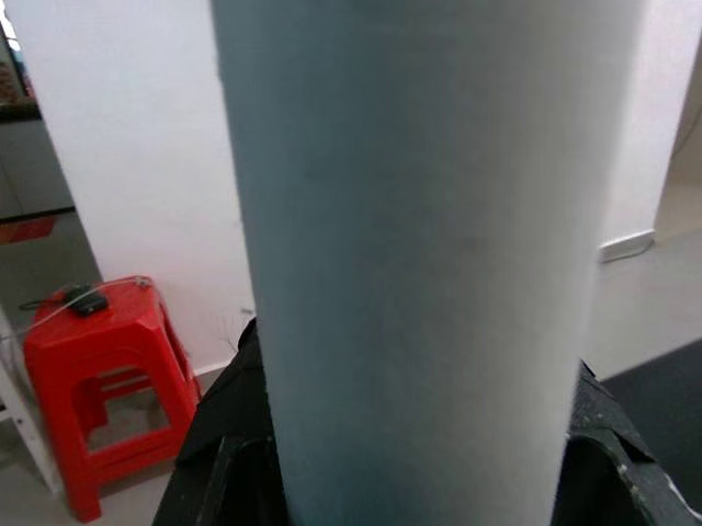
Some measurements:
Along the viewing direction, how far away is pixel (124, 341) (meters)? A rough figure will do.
0.89 meters.
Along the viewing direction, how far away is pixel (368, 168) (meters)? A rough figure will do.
0.05 meters.
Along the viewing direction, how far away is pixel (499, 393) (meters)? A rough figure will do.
0.05 meters.
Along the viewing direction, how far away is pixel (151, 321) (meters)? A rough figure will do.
0.91 meters.
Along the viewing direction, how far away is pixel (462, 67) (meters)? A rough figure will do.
0.04 meters.
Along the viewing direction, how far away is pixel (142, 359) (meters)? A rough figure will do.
0.91 meters.
